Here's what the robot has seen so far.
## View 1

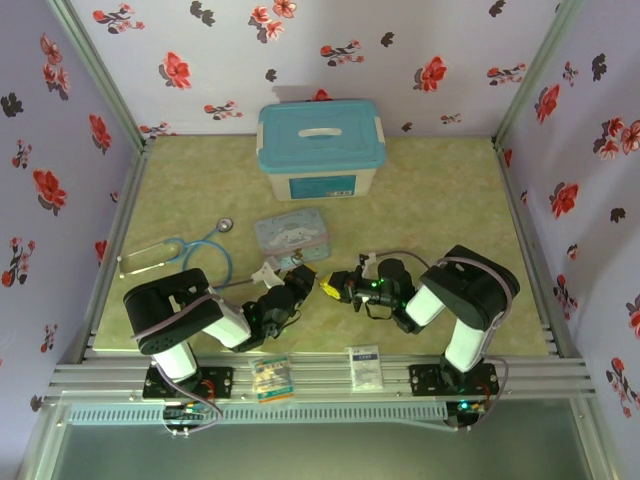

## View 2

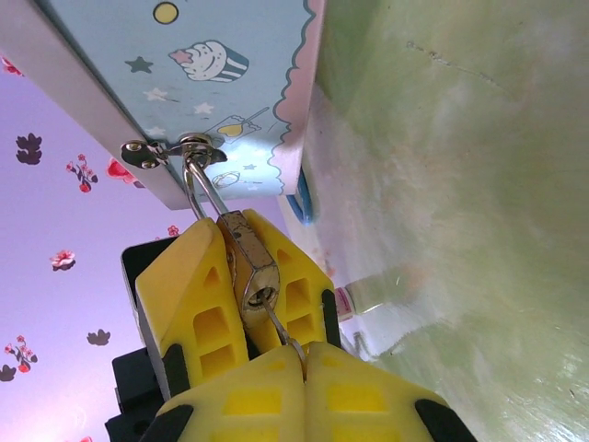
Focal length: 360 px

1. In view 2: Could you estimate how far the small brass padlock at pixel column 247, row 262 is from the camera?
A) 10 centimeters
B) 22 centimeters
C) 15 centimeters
A)
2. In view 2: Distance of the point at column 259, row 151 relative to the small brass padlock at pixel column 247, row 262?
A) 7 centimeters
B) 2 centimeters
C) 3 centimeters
A)
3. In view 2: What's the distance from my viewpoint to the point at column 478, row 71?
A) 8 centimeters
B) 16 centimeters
A)
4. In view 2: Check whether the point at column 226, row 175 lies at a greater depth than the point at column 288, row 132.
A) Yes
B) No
A)
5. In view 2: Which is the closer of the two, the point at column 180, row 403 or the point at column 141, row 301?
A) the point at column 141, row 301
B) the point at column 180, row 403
B)
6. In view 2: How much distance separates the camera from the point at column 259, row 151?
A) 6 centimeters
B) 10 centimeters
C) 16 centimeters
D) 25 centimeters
C)
